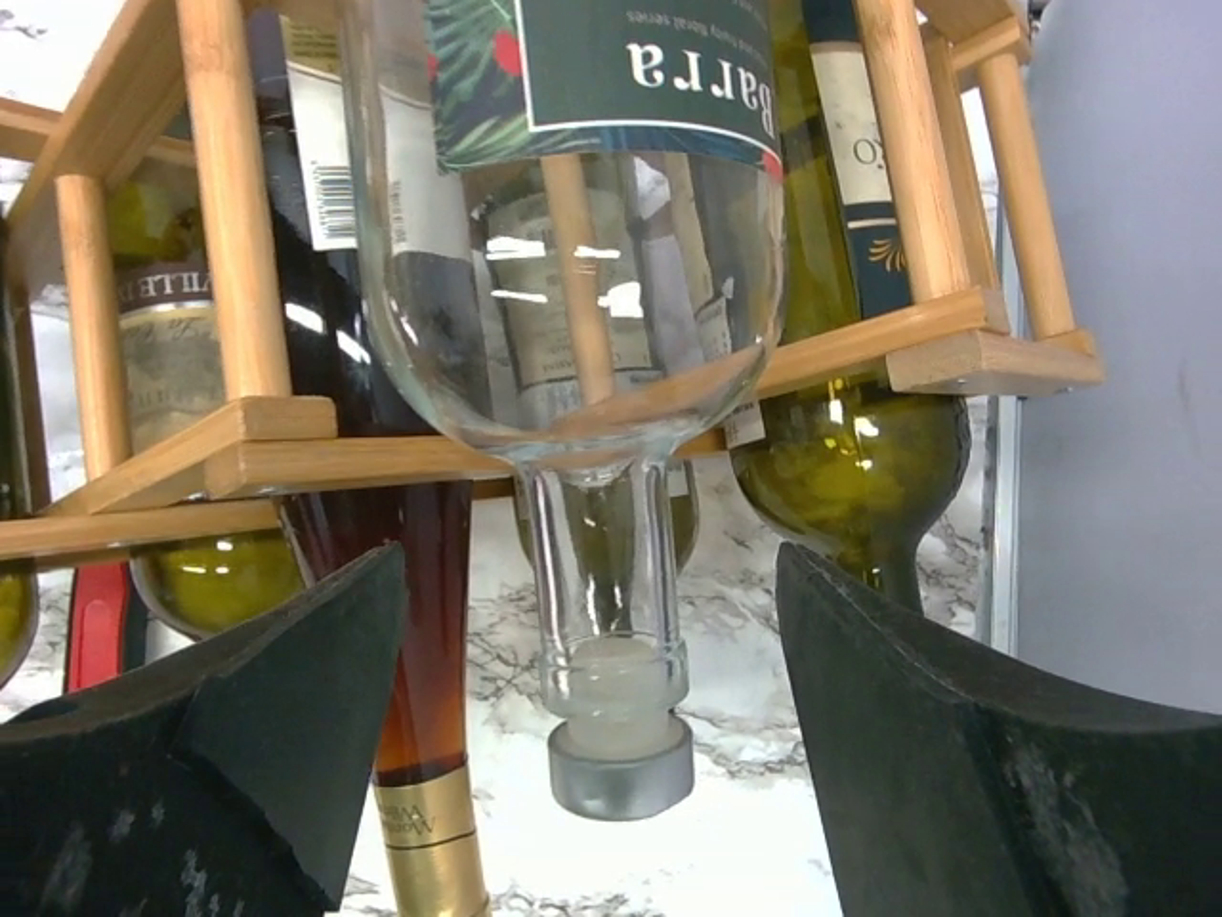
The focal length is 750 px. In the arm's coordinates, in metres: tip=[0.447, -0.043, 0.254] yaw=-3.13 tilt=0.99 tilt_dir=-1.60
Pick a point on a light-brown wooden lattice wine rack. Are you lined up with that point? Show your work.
Light-brown wooden lattice wine rack: at (270, 444)
Going straight down, the gripper lands at: (587, 561)
Offset right in the picture ≈ -0.063 m
Offset up in the picture ≈ 0.024 m
Picture right, in the arm's axes = (cos(yaw), sin(yaw)) = (cos(-3.13), sin(-3.13)) = (-1.000, -0.012)
Picture up, in the arm's axes = (-sin(yaw), cos(yaw)) = (0.012, -1.000)
Move = offset right * picture right + offset up * picture up = -0.063 * (-1.000, -0.012) + 0.024 * (0.012, -1.000) = (0.063, -0.023) m
Goal = tip + move = (0.447, -0.043) + (0.063, -0.023) = (0.510, -0.066) m
Length of the move = sqrt(0.063^2 + (-0.023)^2) = 0.067 m
Lined up (within 0.02 m)? 0.067 >= 0.02, so no
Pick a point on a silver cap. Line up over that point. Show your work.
Silver cap: at (596, 788)
Going straight down, the gripper lands at: (587, 561)
Offset right in the picture ≈ 0.001 m
Offset up in the picture ≈ -0.047 m
Picture right, in the arm's axes = (cos(yaw), sin(yaw)) = (cos(-3.13), sin(-3.13)) = (-1.000, -0.012)
Picture up, in the arm's axes = (-sin(yaw), cos(yaw)) = (0.012, -1.000)
Move = offset right * picture right + offset up * picture up = 0.001 * (-1.000, -0.012) + (-0.047) * (0.012, -1.000) = (-0.002, 0.047) m
Goal = tip + move = (0.447, -0.043) + (-0.002, 0.047) = (0.445, 0.004) m
Length of the move = sqrt((-0.002)^2 + 0.047^2) = 0.047 m
Lined up to begin with (within 0.02 m)? 0.047 >= 0.02, so no
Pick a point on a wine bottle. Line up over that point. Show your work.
Wine bottle: at (846, 463)
Going straight down, the gripper lands at: (587, 561)
Offset right in the picture ≈ 0.077 m
Offset up in the picture ≈ 0.027 m
Picture right, in the arm's axes = (cos(yaw), sin(yaw)) = (cos(-3.13), sin(-3.13)) = (-1.000, -0.012)
Picture up, in the arm's axes = (-sin(yaw), cos(yaw)) = (0.012, -1.000)
Move = offset right * picture right + offset up * picture up = 0.077 * (-1.000, -0.012) + 0.027 * (0.012, -1.000) = (-0.077, -0.028) m
Goal = tip + move = (0.447, -0.043) + (-0.077, -0.028) = (0.370, -0.071) m
Length of the move = sqrt((-0.077)^2 + (-0.028)^2) = 0.082 m
Lined up to begin with (within 0.02 m)? 0.082 >= 0.02, so no
